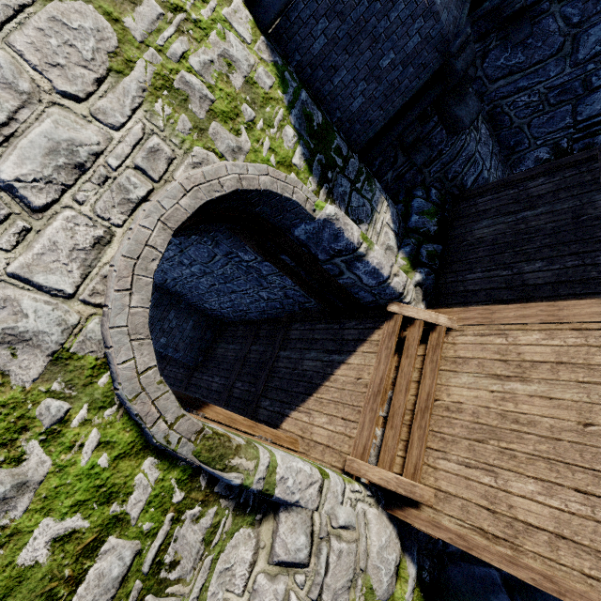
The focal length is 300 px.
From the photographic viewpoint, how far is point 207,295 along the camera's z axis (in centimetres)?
916

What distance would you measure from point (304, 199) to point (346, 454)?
11.9ft

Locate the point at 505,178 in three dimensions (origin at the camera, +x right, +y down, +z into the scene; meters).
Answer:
(3.89, -2.30, 5.69)

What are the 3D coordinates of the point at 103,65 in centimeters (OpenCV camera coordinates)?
(-169, -202, 259)

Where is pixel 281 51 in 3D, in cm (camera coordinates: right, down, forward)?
(-27, -350, 422)

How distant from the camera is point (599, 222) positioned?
420 cm

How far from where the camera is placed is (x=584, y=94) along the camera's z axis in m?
6.29

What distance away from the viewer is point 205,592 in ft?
9.07

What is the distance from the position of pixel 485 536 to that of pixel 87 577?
381cm

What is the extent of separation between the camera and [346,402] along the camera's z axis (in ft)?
15.9

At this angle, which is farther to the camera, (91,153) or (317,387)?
(317,387)

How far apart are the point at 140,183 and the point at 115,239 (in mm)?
577

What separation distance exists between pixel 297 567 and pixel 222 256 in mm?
5294

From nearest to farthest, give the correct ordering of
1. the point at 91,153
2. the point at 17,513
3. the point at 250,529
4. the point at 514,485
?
the point at 17,513 → the point at 91,153 → the point at 250,529 → the point at 514,485

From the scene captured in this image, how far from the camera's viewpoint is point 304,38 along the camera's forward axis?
4.21 metres

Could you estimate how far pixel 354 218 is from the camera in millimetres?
4738

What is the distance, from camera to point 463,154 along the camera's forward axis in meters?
6.26

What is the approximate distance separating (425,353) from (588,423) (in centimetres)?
205

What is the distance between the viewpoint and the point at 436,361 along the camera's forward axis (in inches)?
182

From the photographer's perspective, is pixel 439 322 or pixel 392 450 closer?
pixel 392 450

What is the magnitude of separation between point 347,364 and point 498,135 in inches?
278

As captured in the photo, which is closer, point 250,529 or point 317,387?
point 250,529

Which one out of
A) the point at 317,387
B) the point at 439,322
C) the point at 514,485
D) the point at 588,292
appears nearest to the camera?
the point at 514,485
